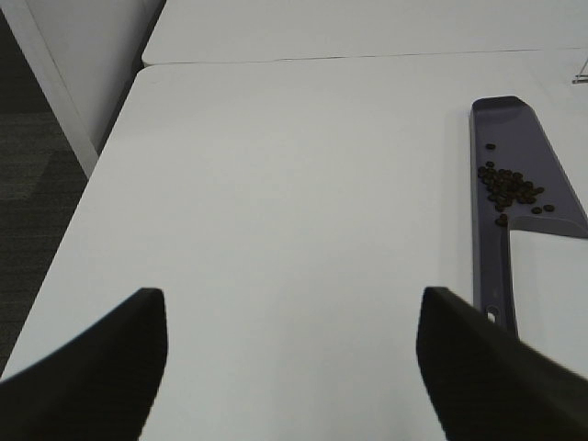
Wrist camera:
Tell me how far into the scene the beans located at column 507, row 188 sits, measured from the camera. Use a full sentence.
Answer: Along the camera's viewing axis, the beans located at column 507, row 188 are 495 mm out.
Distance of the spot at pixel column 60, row 408 relative to the spot at pixel column 243, row 347? Use a full sentence.
Answer: The straight-line distance between the spot at pixel column 243, row 347 and the spot at pixel column 60, row 408 is 339 mm.
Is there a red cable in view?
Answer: No
